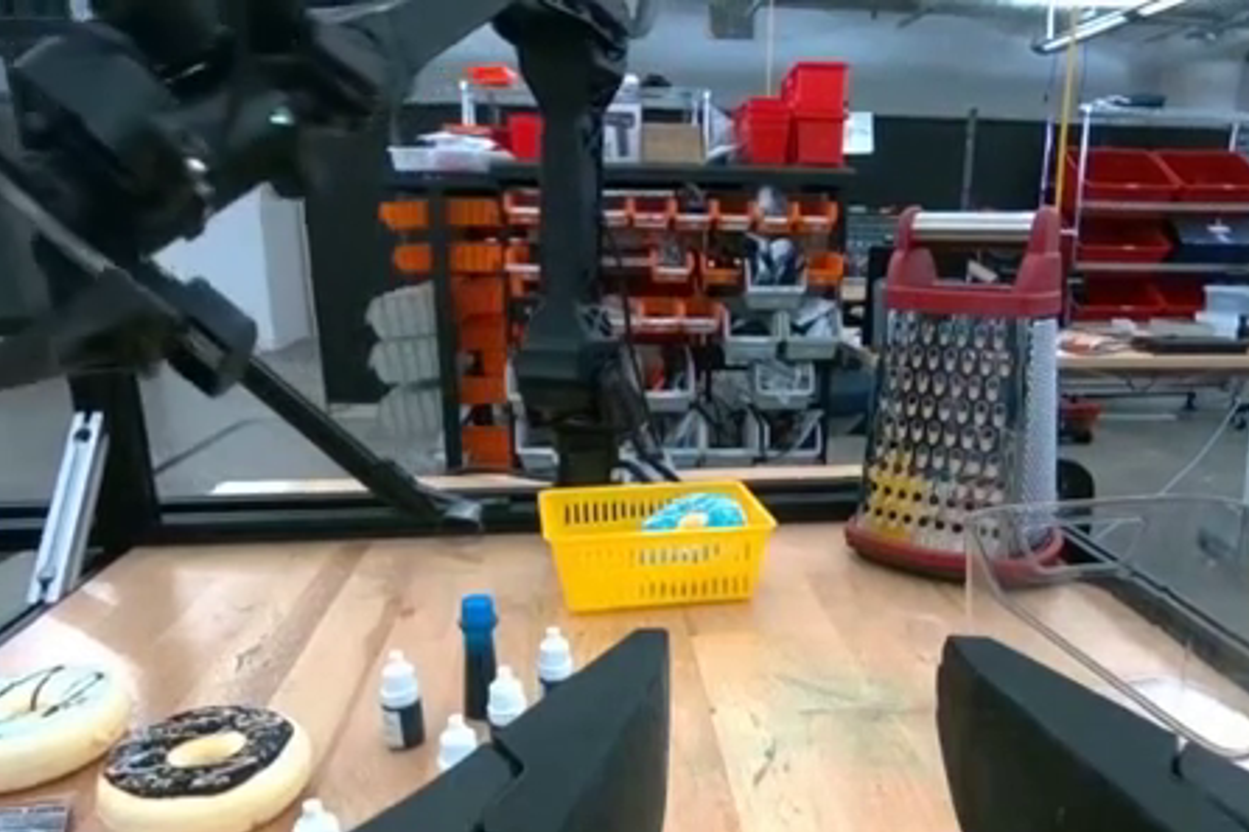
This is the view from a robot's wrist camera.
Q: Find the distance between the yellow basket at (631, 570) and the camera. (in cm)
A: 59.8 cm
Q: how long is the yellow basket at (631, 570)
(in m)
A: 0.142 m
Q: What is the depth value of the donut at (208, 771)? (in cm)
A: 37.4 cm
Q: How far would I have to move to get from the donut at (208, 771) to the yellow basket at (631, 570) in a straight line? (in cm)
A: 28.3 cm
